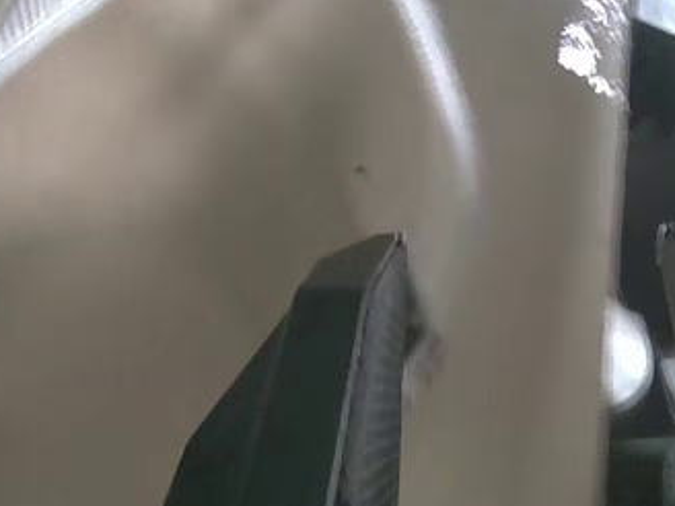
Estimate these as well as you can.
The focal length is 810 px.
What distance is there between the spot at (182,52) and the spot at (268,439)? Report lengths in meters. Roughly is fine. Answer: Somewhere around 0.09 m.
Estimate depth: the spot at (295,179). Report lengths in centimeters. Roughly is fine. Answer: Around 14 cm.
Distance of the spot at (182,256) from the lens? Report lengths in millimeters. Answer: I'd estimate 124 mm.
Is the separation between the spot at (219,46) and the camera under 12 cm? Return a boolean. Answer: False
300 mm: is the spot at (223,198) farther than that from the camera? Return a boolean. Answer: False
